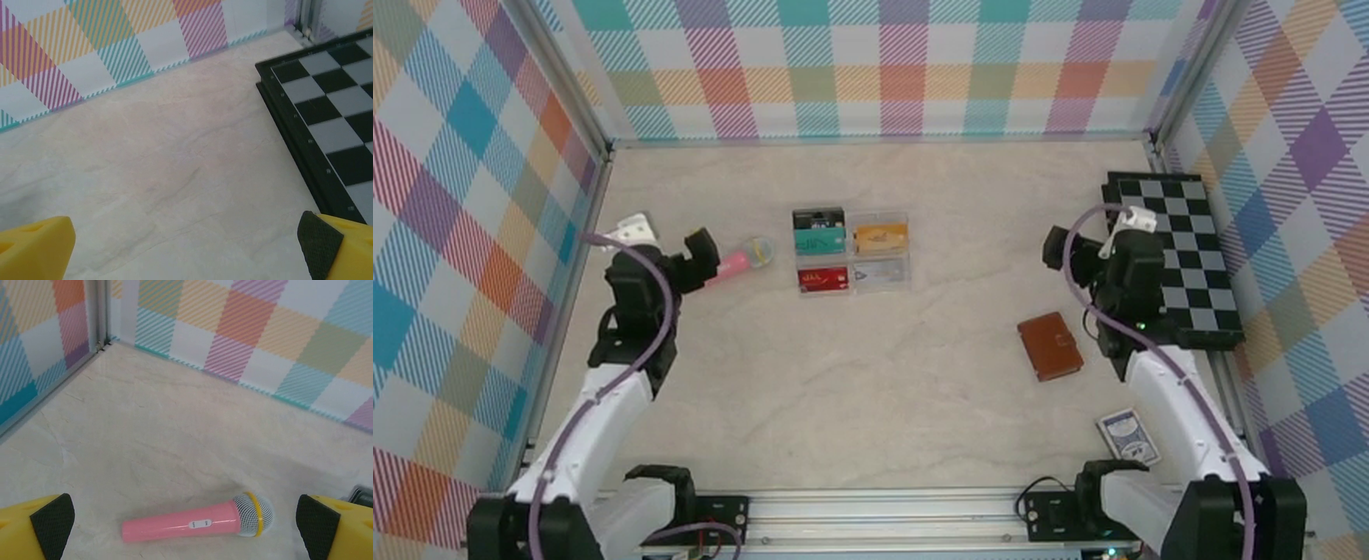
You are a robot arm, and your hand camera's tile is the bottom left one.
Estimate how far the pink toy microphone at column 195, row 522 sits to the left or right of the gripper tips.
Right by 0.5 inches.

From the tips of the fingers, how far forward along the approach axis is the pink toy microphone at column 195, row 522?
Approx. 4.4 inches.

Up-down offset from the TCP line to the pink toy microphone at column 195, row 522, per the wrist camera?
Down by 5.6 inches.

